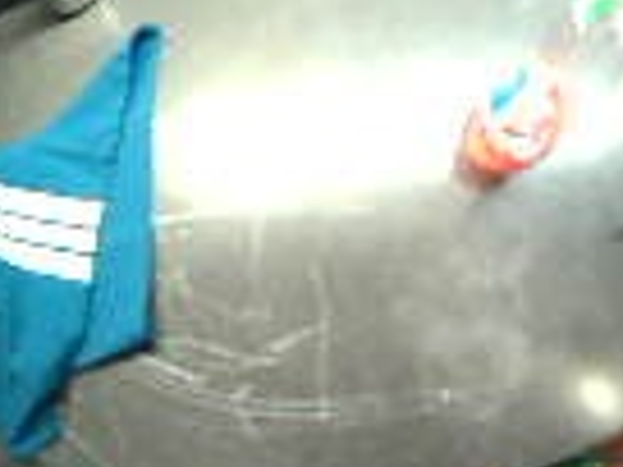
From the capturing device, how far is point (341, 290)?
0.30 meters

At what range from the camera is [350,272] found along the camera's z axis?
0.999 feet

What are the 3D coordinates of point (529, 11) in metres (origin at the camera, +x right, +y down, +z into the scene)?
(0.258, -0.251, 0.336)

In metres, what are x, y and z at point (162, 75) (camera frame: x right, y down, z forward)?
(-0.158, -0.161, 0.350)

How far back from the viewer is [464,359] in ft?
0.92

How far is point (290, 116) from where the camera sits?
1.086ft

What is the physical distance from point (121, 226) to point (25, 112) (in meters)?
0.23

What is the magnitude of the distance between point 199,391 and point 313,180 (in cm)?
20.2

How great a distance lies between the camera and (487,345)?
28.0cm

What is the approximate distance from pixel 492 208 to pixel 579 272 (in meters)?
0.11

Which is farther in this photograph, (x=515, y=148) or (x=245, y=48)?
(x=245, y=48)

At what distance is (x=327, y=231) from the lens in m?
0.31

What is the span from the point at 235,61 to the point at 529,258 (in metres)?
0.34

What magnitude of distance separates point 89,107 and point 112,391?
0.28 metres

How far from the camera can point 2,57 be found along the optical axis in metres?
0.37

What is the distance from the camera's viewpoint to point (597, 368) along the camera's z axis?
267 millimetres

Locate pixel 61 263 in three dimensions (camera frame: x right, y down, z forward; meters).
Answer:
(-0.233, 0.036, 0.303)

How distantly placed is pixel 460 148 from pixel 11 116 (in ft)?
1.70

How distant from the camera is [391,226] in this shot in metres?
0.31
